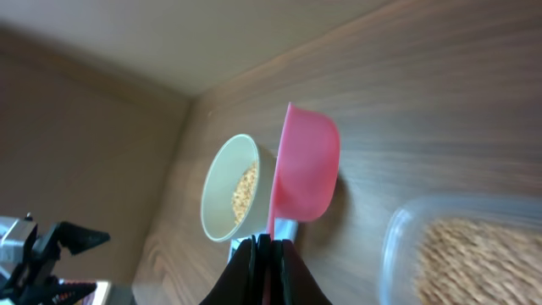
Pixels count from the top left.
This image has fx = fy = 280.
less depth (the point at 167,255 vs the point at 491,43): point at 491,43
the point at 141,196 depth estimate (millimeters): 1073
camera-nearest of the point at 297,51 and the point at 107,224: point at 297,51
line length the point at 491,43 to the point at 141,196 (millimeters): 1112
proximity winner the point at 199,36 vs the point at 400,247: point at 400,247
